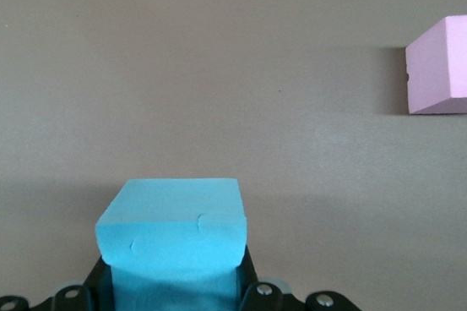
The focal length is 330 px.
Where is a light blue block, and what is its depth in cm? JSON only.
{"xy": [171, 235], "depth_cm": 12.9}
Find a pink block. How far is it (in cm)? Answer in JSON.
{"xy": [437, 54], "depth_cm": 23.9}
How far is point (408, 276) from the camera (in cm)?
27.1
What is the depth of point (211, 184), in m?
0.173
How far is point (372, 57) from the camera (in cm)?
29.1
